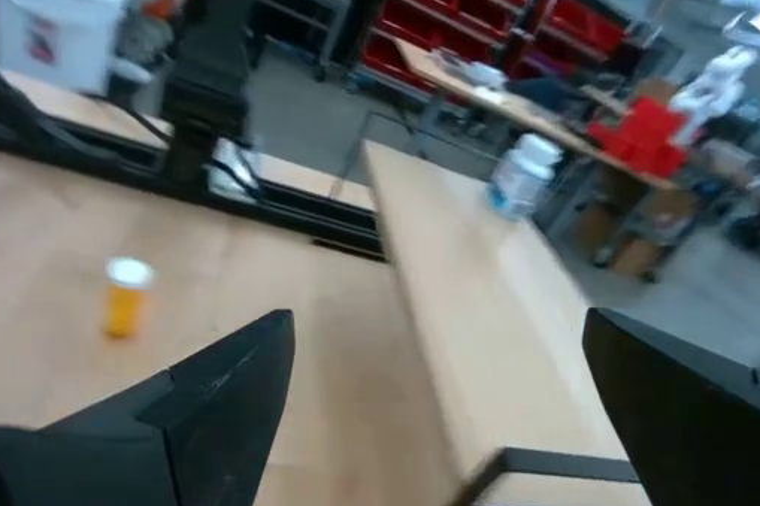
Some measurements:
Would a 1000mm advance of the TCP along its approach vector fall short of the white bottle near (524, 173)?
no
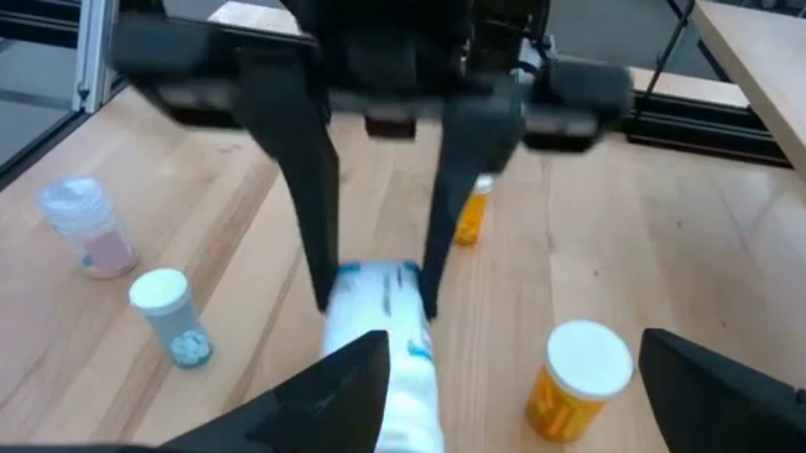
Would a 200mm advance of the TCP along its approach vector fall short of the cap near (591, 367)?
no
